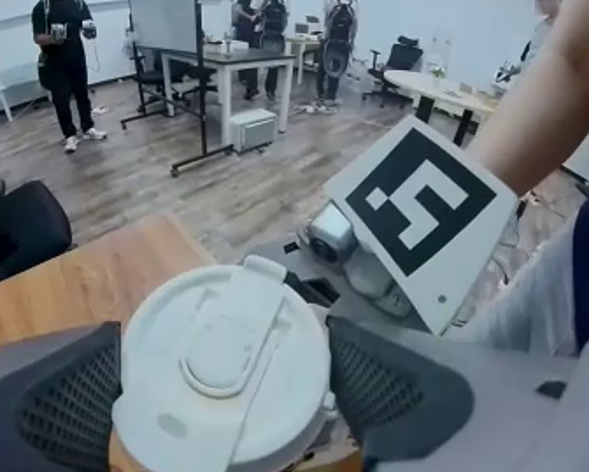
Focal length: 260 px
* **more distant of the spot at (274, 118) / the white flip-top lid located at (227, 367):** spot at (274, 118)
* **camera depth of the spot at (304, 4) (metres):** 3.7
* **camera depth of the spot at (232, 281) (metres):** 0.1
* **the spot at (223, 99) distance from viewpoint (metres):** 1.8
